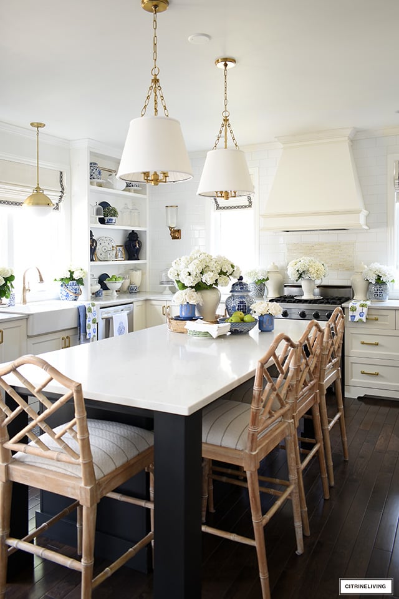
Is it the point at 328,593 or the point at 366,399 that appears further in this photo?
the point at 366,399

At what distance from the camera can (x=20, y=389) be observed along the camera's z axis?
2.11m

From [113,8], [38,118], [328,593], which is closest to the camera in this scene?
[328,593]

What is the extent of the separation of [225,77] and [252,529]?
299cm

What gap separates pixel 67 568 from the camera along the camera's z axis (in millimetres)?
2270

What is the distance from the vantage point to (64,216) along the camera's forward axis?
5.65m

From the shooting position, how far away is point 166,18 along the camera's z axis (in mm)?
2811

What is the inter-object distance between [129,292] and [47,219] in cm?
142

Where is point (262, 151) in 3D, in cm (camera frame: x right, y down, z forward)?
(74, -172, 588)

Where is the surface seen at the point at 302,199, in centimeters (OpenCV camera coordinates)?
(109, -105, 530)

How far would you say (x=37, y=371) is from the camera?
2141mm

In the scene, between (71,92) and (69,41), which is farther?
(71,92)

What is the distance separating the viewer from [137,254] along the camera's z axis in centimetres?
659

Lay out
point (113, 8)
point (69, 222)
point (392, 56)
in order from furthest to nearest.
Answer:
point (69, 222) > point (392, 56) > point (113, 8)

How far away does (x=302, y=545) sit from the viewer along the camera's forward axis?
235cm

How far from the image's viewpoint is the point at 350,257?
5516 mm

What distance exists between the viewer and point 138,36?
3.03 m

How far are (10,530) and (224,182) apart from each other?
2.21 metres

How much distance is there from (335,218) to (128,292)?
2793 millimetres

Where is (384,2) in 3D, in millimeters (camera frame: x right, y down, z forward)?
(980, -1568, 2662)

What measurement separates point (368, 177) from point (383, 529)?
3.84 meters

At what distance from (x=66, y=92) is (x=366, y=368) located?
3.67 meters

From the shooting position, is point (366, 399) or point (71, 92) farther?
point (366, 399)
